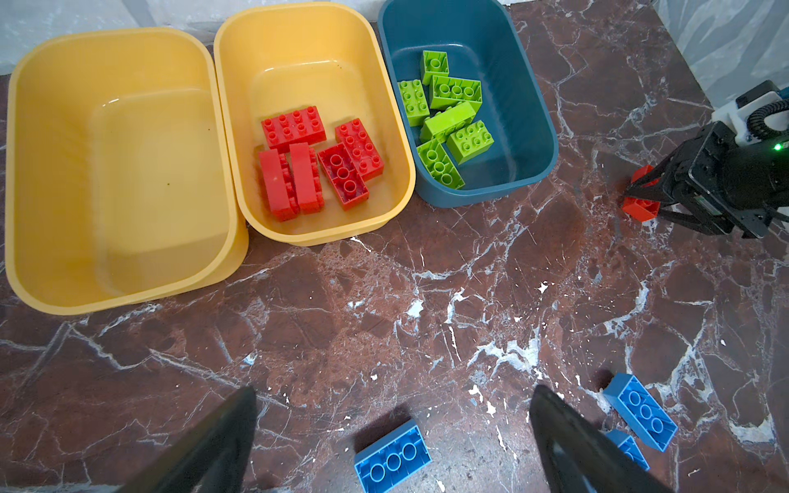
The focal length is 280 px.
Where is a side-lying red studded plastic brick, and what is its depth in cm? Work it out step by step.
Position in the image: (351, 136)
Opposite edges: (344, 123), (376, 176)
Size in the image = √((376 − 344)² + (176 − 123)²) = 62 px
Actual size ≈ 6.7 cm
Depth = focal length × actual size / size in the image = 280 × 6.7 / 62 = 30.3 cm
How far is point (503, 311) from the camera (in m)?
0.317
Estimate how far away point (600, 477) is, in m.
0.063
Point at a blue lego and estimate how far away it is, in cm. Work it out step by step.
Position in the image: (639, 409)
Opposite edges: (627, 423), (655, 400)
Size in the image = √((655 − 627)² + (423 − 400)²) = 36 px
Actual size ≈ 4.0 cm
Depth = focal length × actual size / size in the image = 280 × 4.0 / 36 = 31.1 cm
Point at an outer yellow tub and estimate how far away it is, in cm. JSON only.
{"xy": [297, 55], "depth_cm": 33.8}
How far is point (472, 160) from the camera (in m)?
0.354
